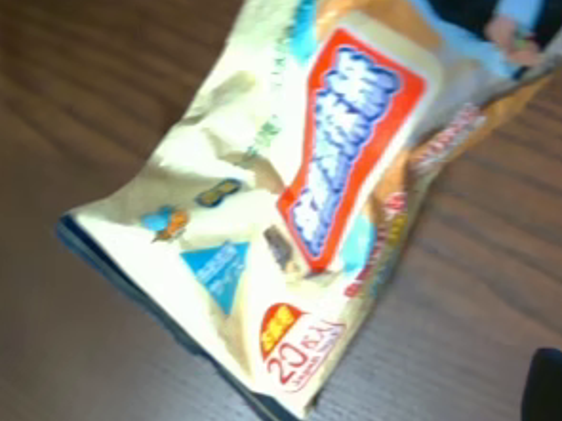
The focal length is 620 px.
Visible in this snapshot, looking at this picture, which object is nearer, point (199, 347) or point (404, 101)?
point (404, 101)

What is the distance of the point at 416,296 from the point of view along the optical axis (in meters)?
0.266

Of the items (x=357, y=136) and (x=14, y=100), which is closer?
(x=357, y=136)

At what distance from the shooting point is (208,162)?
255mm

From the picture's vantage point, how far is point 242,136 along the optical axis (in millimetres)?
254

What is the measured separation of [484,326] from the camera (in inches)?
10.24

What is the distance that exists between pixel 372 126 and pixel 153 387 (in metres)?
0.175

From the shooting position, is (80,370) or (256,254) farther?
(80,370)

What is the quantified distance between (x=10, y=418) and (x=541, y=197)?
28.6 centimetres

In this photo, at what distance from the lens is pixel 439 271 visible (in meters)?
0.263

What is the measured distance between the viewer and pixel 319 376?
25.0 centimetres

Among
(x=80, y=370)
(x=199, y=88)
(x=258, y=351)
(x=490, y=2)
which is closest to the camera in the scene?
(x=490, y=2)

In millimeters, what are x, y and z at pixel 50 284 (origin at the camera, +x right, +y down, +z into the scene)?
(-122, 40, 315)

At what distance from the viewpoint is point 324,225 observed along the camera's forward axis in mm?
230

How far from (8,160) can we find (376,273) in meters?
0.207

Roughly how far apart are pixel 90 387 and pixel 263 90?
7.04 inches

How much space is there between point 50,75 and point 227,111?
0.382ft

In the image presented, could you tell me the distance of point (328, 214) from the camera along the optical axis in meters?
0.227

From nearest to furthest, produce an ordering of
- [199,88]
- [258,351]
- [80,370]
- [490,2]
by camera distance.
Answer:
[490,2] → [258,351] → [199,88] → [80,370]

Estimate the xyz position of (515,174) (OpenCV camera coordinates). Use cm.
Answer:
(8.9, -1.4, 25.4)

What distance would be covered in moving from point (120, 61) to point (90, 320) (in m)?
0.133

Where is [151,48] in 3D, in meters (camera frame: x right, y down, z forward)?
(-0.063, -0.078, 0.292)

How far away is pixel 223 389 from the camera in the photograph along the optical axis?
0.292 metres
